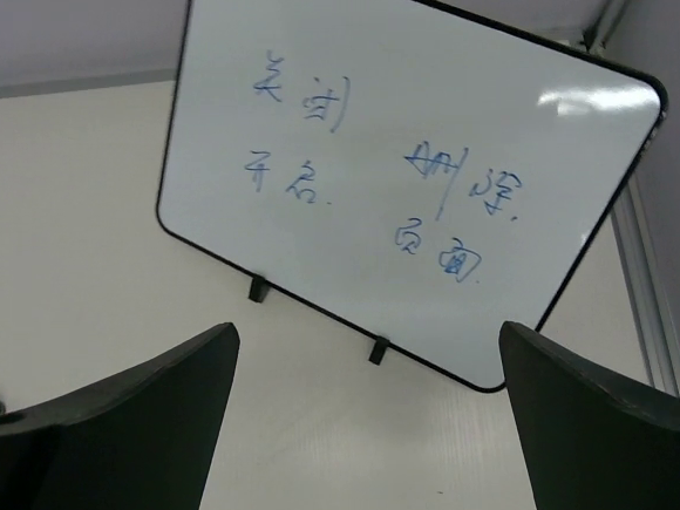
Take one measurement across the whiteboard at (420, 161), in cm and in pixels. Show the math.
True size ≈ 41.3 cm
Endpoints: (184, 44), (585, 244)
Apparent size = sqrt((585 - 184)^2 + (244 - 44)^2) = 448 px
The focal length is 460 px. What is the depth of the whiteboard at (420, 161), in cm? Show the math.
Distance = focal length * true size / apparent size = 460 * 41.3 / 448 = 42.4 cm
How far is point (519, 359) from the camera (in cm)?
13.2
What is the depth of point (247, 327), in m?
0.51
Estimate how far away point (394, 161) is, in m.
0.40
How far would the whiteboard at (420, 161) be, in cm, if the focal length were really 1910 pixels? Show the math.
Distance = focal length * true size / apparent size = 1910 * 41.3 / 448 = 176.1 cm
